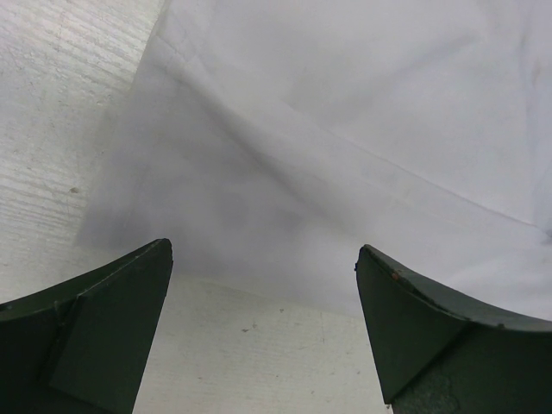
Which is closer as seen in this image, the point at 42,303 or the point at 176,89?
the point at 42,303

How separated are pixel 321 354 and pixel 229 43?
0.21 meters

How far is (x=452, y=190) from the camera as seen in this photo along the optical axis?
24.0 centimetres

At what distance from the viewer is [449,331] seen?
2.72 inches

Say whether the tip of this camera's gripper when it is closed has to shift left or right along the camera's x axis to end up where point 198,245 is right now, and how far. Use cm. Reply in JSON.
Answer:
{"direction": "left", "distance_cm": 3.6}

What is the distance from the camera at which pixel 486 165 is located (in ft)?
0.80

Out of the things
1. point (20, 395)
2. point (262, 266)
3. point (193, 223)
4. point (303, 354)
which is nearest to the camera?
point (20, 395)

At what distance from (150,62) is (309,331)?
7.35 inches

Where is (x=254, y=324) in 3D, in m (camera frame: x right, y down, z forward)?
(-0.013, 0.072, 0.213)

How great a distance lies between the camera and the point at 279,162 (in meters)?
0.19

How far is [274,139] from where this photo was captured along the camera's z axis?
18.3cm

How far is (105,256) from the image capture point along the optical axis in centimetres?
17.0

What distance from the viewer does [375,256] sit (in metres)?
0.12

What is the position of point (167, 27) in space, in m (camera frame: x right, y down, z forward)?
(-0.048, -0.083, 0.151)

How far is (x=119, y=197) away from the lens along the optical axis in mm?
165

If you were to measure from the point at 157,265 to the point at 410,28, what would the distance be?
187 millimetres

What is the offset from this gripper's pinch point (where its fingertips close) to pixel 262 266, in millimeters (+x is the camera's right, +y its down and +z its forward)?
(-2, 16, 54)

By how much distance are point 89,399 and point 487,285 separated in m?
0.30

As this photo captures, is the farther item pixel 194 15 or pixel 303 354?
pixel 303 354

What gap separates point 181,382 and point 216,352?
0.092 ft

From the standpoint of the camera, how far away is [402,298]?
9.5 cm

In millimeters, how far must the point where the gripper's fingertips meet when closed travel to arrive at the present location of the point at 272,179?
53

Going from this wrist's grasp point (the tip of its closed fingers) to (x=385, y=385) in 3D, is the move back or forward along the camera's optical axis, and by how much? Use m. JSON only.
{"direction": "back", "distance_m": 0.040}

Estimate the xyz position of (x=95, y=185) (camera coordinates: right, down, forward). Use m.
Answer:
(-0.085, -0.012, 0.159)

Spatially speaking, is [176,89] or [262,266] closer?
[176,89]

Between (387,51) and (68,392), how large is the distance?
0.21m

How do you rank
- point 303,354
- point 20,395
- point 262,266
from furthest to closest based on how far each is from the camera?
1. point 303,354
2. point 262,266
3. point 20,395
